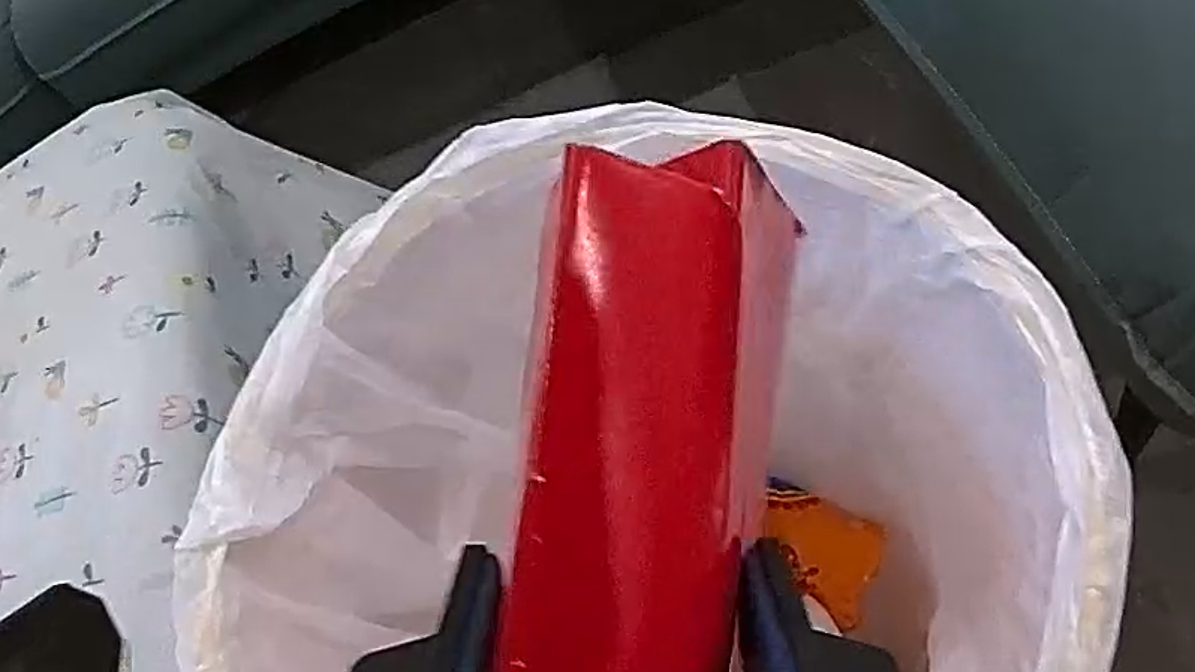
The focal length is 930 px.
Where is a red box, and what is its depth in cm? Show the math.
Position in the image: (641, 538)
Edges: (513, 526), (743, 561)
Span in pixels = √((743 − 513)² + (561 − 526)²) = 233 px
True span ≈ 2.7 cm
Distance = focal length × true span / span in pixels = 930 × 2.7 / 233 = 10.8 cm
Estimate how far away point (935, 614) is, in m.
0.359
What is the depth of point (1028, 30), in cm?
40.8
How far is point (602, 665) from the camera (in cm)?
9.7
